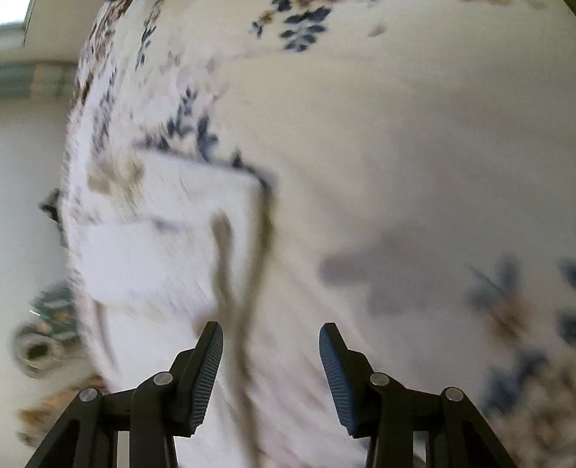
Input: Which object, the spot at <477, 182> or the spot at <296, 177>, has more distance to the camera? Answer in a sentence.
Output: The spot at <296, 177> is the more distant one.
Input: Distance, the spot at <477, 182> to the spot at <329, 213> (centimetres)? Tell me briefly.
Output: Looks like 8.0 cm.
Input: Which has the larger depth value, the spot at <268, 443> or the spot at <329, 213>? Tell me briefly.
Output: The spot at <268, 443>.
